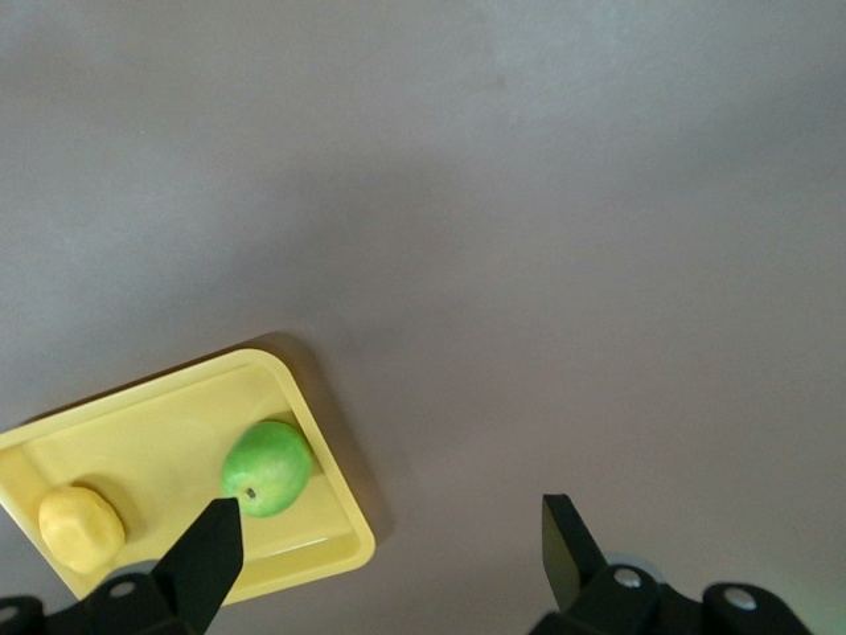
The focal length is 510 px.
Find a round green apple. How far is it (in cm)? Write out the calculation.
Pixel: (266, 472)
Edge pixels: (237, 439), (296, 498)
Size in the image = sqrt((296 - 237)^2 + (498 - 439)^2) = 83 px
Real size: about 7.5 cm
Distance from the camera = focal length * real size / size in the image = 510 * 7.5 / 83 = 46.1 cm
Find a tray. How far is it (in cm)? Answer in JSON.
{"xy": [148, 443], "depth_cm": 50.9}
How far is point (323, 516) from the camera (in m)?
0.54
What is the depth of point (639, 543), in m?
0.55
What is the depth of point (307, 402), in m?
0.49
